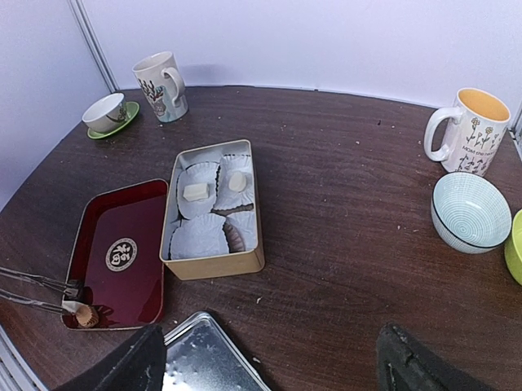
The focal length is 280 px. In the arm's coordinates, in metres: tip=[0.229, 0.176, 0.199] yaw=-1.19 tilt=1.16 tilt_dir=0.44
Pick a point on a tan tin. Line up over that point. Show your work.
Tan tin: at (214, 264)
Going straight down, the gripper lands at: (298, 378)
Error right in the picture ≈ -0.082 m
Error up in the picture ≈ 0.121 m
Picture right, in the arm's axes = (cos(yaw), sin(yaw)) = (cos(-1.19), sin(-1.19)) = (0.372, -0.928)
Picture up, in the arm's axes = (-sin(yaw), cos(yaw)) = (0.928, 0.372)
Move = error right × picture right + error up × picture up = -0.082 × (0.372, -0.928) + 0.121 × (0.928, 0.372) = (0.082, 0.121) m
Goal = tip + move = (0.229, 0.176) + (0.082, 0.121) = (0.311, 0.297) m
Length of the move = √(0.082² + 0.121²) = 0.146 m
Lined up before the move (within 0.02 m)? 0.146 ≥ 0.02, so no
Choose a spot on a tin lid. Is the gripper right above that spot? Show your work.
Tin lid: at (205, 351)
Going straight down, the gripper lands at: (298, 378)
Error right in the picture ≈ -0.097 m
Error up in the picture ≈ 0.030 m
Picture right, in the arm's axes = (cos(yaw), sin(yaw)) = (cos(-1.19), sin(-1.19)) = (0.372, -0.928)
Picture up, in the arm's axes = (-sin(yaw), cos(yaw)) = (0.928, 0.372)
Move = error right × picture right + error up × picture up = -0.097 × (0.372, -0.928) + 0.030 × (0.928, 0.372) = (-0.008, 0.101) m
Goal = tip + move = (0.229, 0.176) + (-0.008, 0.101) = (0.221, 0.277) m
Length of the move = √((-0.008)² + 0.101²) = 0.101 m
Lined up (within 0.02 m)? 0.101 ≥ 0.02, so no
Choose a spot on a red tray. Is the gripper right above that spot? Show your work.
Red tray: at (123, 212)
Going straight down, the gripper lands at: (298, 378)
Error right in the picture ≈ -0.263 m
Error up in the picture ≈ 0.238 m
Picture right, in the arm's axes = (cos(yaw), sin(yaw)) = (cos(-1.19), sin(-1.19)) = (0.372, -0.928)
Picture up, in the arm's axes = (-sin(yaw), cos(yaw)) = (0.928, 0.372)
Move = error right × picture right + error up × picture up = -0.263 × (0.372, -0.928) + 0.238 × (0.928, 0.372) = (0.123, 0.333) m
Goal = tip + move = (0.229, 0.176) + (0.123, 0.333) = (0.352, 0.509) m
Length of the move = √(0.123² + 0.333²) = 0.355 m
Lined up (within 0.02 m)? 0.355 ≥ 0.02, so no
